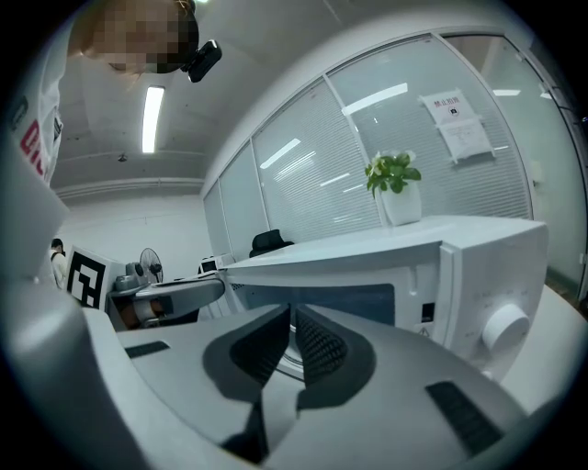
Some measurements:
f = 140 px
Q1. Let me know whether the spot at pixel column 234, row 226 is farther from the camera than 4 m. (Y/N)
A1. N

Q2. Could you check which is nearer to the camera, the spot at pixel column 170, row 244 or the spot at pixel column 303, row 138?
A2. spot at pixel column 303, row 138

Q3. At what distance from the camera does the spot at pixel column 227, row 154 appear? Answer in metres.
A3. 1.82

Q4. Say how far the spot at pixel column 173, row 260 is from the spot at pixel column 303, row 138. Answer in metres.
A4. 3.06

Q5. I need the depth offset of the spot at pixel column 192, row 252 relative to the spot at pixel column 286, row 113, please. Answer in metres.
A5. 1.33

Q6. The spot at pixel column 227, row 154 and the spot at pixel column 286, row 113: distance? Answer in metres.
A6. 1.18

